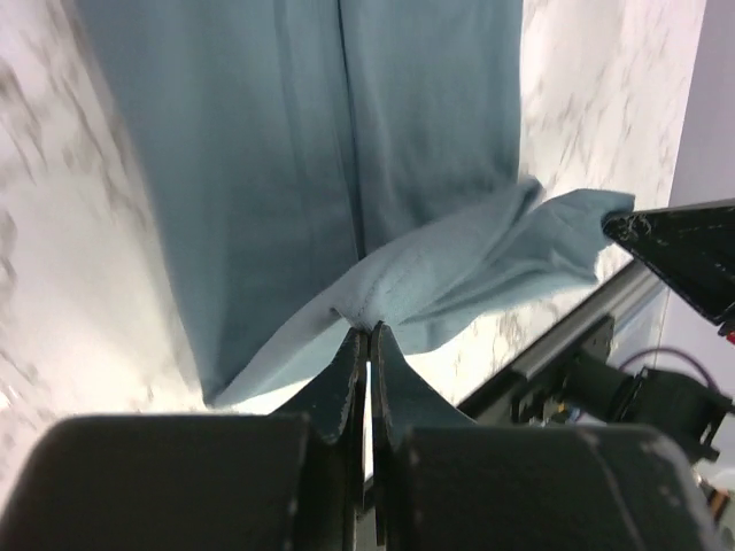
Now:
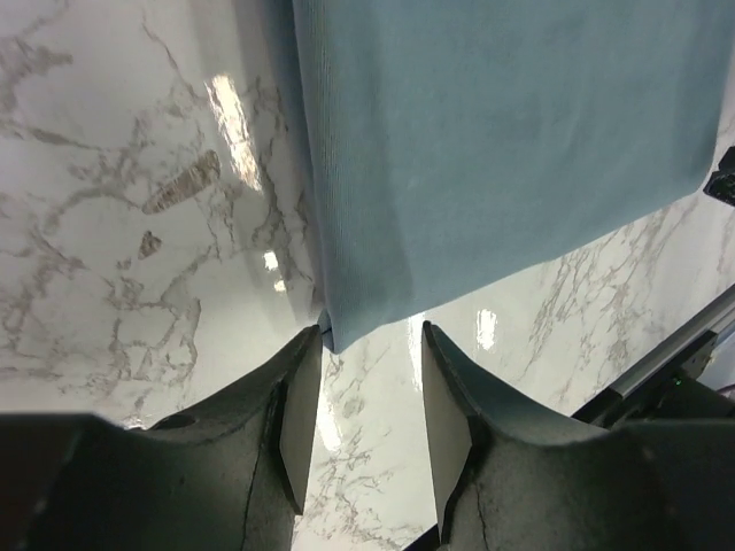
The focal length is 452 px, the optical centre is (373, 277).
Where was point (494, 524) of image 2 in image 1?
on the gripper
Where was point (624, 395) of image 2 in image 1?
[528, 376]
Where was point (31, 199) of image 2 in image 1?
out of view
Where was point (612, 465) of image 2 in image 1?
on the gripper
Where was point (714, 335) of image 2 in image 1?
[610, 320]
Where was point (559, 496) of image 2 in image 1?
on the gripper
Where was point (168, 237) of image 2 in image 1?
out of view
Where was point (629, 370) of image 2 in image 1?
[528, 348]
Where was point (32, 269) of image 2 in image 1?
out of view
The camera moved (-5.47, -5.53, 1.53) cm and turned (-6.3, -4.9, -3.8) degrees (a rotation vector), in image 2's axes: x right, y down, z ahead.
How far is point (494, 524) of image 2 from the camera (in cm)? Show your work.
Same point in image 1: it moves with the camera, so can't triangulate
Depth by eye ≈ 6.5 cm
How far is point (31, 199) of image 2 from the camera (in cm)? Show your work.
Same point in image 1: out of view, so can't triangulate
Depth by eye ≈ 11.4 cm
